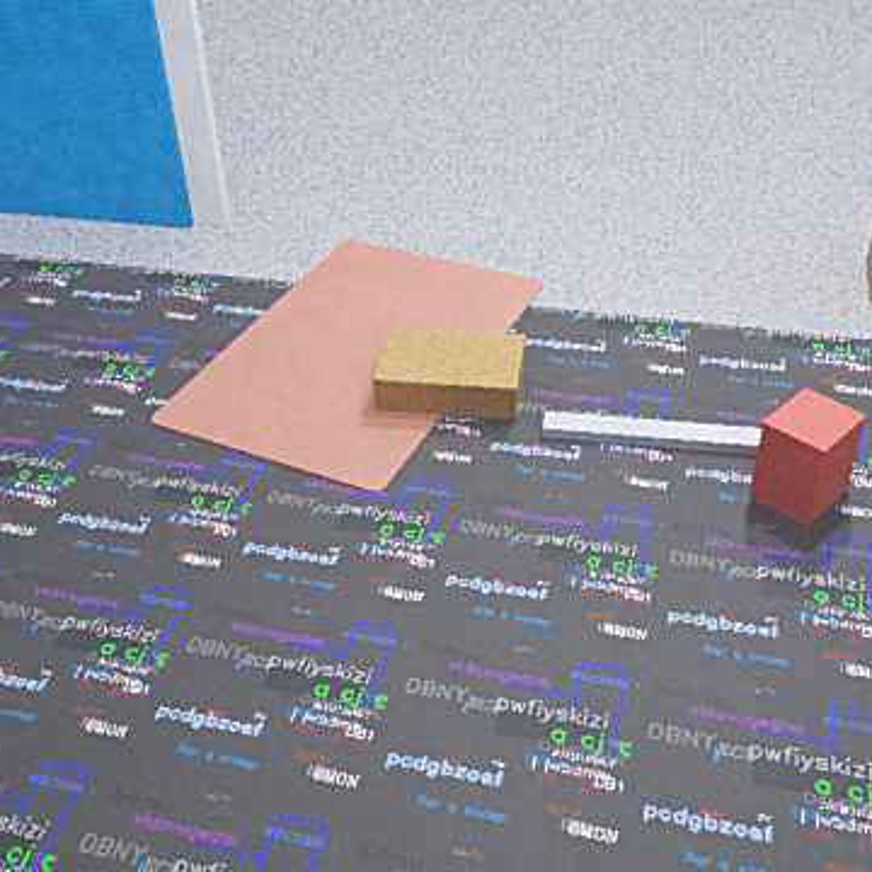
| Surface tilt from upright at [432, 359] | 90 degrees |
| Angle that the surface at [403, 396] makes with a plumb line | 0 degrees |
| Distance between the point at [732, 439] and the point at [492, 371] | 9.1 inches |
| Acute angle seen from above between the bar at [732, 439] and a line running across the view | 10 degrees |
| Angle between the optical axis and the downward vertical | 51 degrees |
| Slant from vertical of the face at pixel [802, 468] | 0 degrees |
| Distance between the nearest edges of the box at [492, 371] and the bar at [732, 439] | 1.1 inches |
